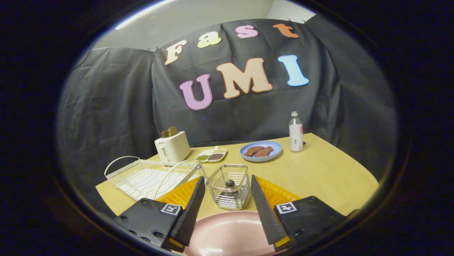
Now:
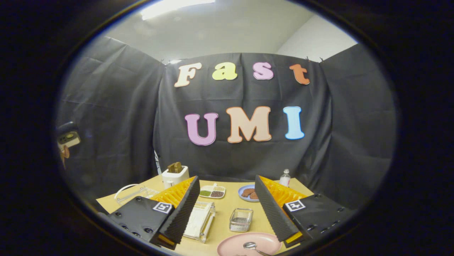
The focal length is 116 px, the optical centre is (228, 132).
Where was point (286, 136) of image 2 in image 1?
[289, 83]
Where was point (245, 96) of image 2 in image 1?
[233, 53]
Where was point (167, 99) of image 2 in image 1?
[161, 77]
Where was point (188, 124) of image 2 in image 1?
[184, 92]
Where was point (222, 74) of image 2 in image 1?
[207, 41]
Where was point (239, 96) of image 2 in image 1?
[228, 54]
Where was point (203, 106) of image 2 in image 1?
[194, 71]
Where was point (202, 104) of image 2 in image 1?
[193, 70]
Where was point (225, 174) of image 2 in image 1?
[230, 136]
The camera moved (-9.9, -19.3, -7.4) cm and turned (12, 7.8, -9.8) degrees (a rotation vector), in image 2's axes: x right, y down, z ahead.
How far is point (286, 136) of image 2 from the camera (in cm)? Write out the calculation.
Same point in image 1: (289, 83)
Lens distortion: too large to triangulate
Depth: about 85.5 cm
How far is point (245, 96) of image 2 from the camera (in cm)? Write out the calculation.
Same point in image 1: (233, 53)
Lens distortion: too large to triangulate
Depth: about 91.7 cm
